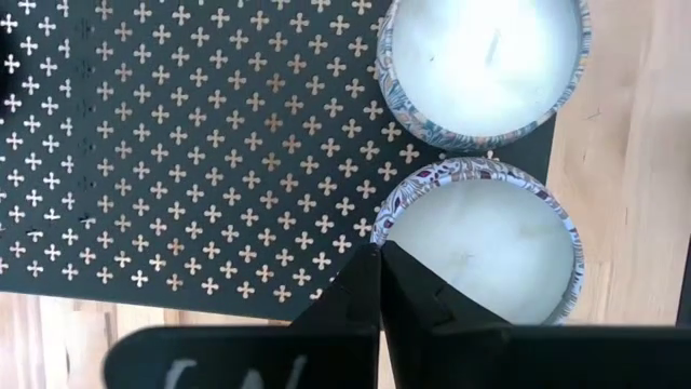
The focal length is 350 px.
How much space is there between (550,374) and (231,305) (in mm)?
137

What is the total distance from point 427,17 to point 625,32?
244 mm

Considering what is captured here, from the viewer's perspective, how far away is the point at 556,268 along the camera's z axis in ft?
0.351

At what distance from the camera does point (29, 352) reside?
30.9cm

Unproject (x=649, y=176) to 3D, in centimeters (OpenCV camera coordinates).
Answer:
(23.4, -1.6, 26.9)

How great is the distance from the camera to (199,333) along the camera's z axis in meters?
0.035

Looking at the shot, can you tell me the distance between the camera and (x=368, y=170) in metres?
0.140

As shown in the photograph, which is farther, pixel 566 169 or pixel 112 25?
pixel 566 169

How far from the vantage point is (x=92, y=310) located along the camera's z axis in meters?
0.301

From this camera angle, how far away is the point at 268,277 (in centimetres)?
14.7

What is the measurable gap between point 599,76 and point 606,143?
0.051m

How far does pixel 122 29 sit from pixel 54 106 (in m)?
0.042

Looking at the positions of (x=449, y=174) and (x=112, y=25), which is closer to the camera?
(x=449, y=174)

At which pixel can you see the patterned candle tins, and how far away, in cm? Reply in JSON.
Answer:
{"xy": [478, 251], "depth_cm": 11.2}

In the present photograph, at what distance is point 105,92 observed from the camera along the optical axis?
137mm

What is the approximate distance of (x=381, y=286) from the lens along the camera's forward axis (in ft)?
0.275

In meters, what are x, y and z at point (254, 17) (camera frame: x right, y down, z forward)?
(-0.036, -0.068, 0.132)
